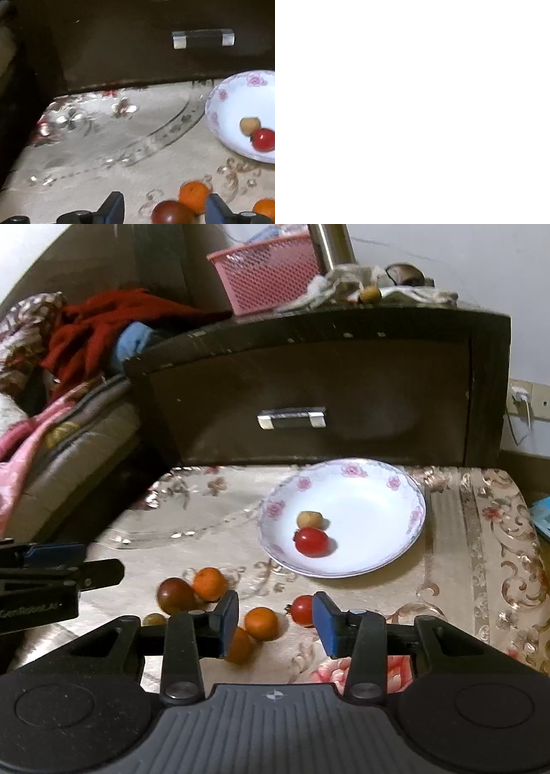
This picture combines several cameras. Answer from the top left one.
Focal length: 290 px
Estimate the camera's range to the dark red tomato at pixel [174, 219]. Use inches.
9.9 in

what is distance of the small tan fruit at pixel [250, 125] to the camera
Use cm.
33.9 cm

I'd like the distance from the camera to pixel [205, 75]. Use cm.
45.0 cm

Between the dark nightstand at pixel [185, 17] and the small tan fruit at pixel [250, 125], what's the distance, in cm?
17.7 cm

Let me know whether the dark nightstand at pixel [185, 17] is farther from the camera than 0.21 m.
yes

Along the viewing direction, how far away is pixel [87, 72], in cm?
45.3 cm

